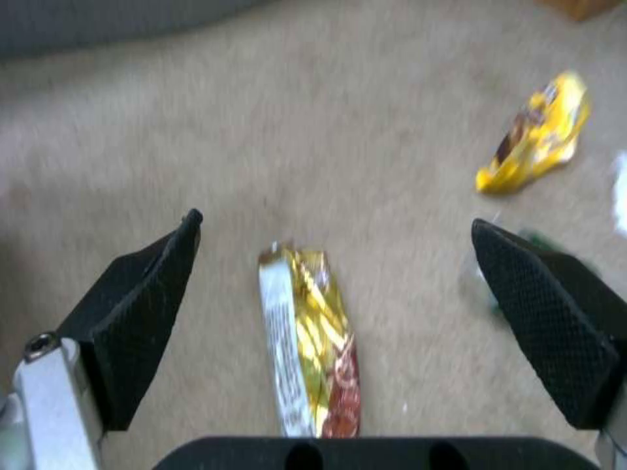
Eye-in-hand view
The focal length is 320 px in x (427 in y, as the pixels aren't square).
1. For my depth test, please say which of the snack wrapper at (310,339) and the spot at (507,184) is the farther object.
The spot at (507,184), I'd say.
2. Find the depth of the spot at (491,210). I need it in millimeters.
It's about 342 millimeters away.
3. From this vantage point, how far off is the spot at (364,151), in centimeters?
Approximately 38.2 centimeters.
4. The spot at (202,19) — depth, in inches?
Approximately 20.1 inches.
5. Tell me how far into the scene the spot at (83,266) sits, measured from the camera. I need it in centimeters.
I'd estimate 27.2 centimeters.
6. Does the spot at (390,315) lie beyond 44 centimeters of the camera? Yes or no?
no
